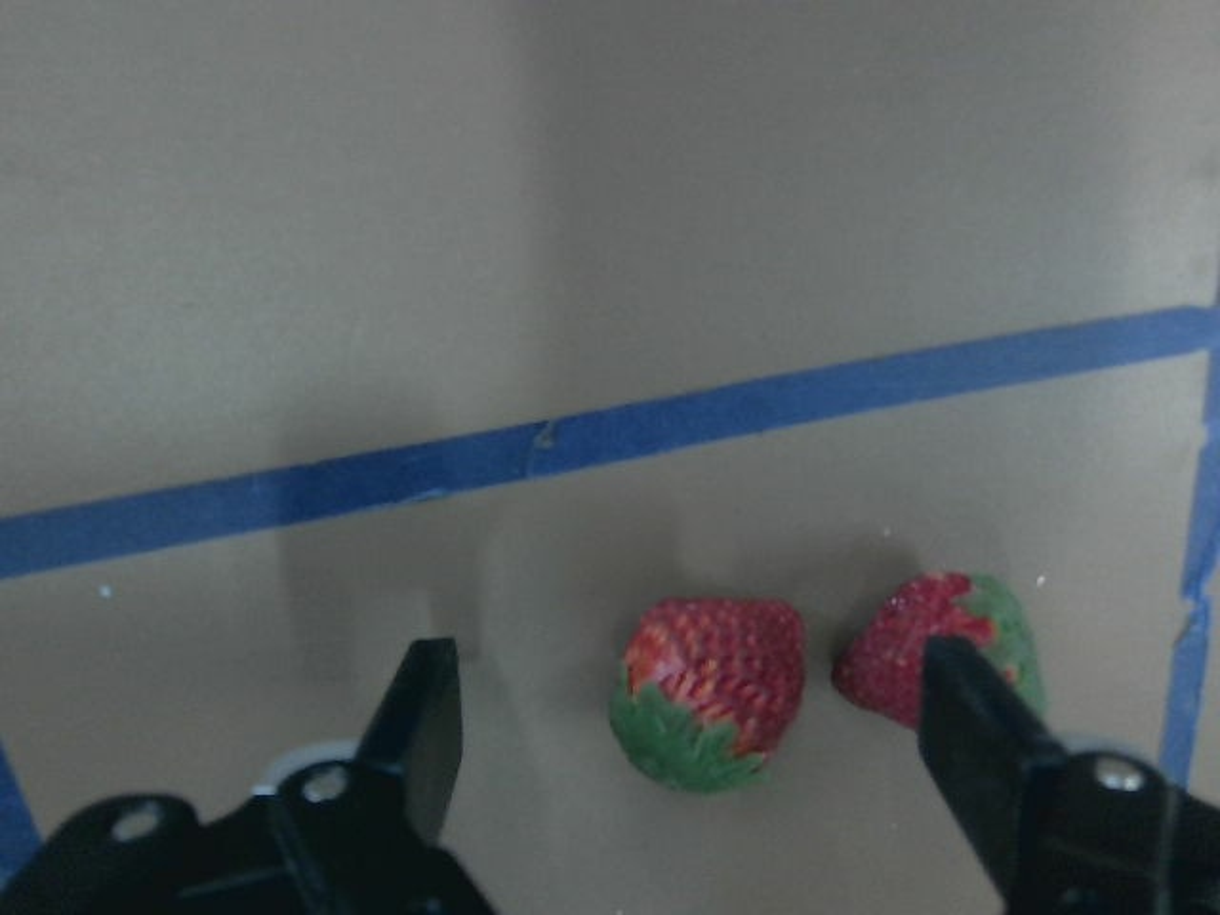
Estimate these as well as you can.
[INFO] the strawberry seen at (706, 704) width, estimated: 30 mm.
[INFO] distance camera to the strawberry seen at (706, 704): 140 mm.
